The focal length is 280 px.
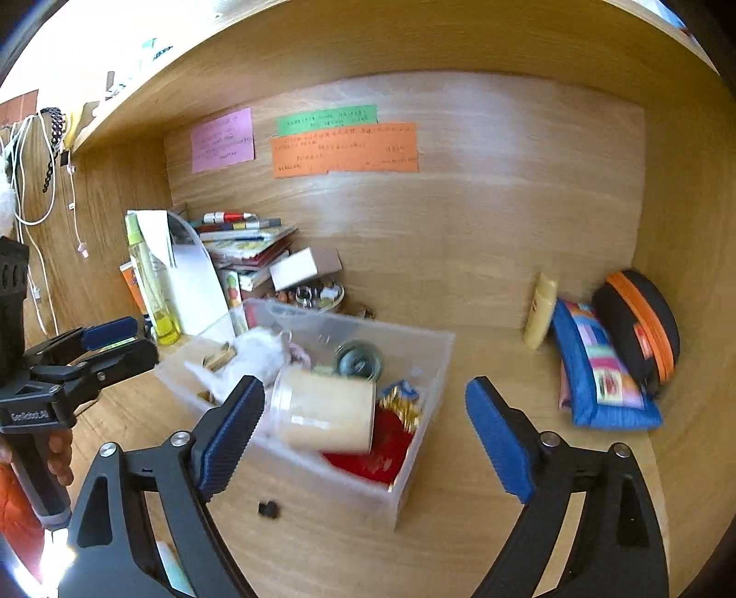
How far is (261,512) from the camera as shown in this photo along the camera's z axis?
175 mm

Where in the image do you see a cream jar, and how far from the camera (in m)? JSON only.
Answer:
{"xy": [324, 410], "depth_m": 0.172}

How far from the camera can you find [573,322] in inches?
10.44

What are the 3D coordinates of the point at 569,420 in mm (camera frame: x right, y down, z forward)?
(219, 122, 227)

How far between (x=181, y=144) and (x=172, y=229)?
232 mm

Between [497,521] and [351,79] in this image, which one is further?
[351,79]

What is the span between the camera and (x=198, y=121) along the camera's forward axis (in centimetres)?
35.1

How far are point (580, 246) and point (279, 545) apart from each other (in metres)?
0.46

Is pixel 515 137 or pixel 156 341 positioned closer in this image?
pixel 515 137

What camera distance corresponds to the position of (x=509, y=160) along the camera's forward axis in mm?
274

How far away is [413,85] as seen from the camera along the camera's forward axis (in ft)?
0.85

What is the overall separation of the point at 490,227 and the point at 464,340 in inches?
5.98

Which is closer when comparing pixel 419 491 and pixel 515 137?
pixel 419 491

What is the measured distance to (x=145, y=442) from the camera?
8.85 inches

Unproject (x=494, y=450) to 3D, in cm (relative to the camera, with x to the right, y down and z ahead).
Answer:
(4.3, 4.8, 7.9)

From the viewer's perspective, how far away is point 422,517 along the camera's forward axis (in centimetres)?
17.4

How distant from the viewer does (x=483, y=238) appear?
1.092ft

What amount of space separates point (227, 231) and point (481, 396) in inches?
15.72
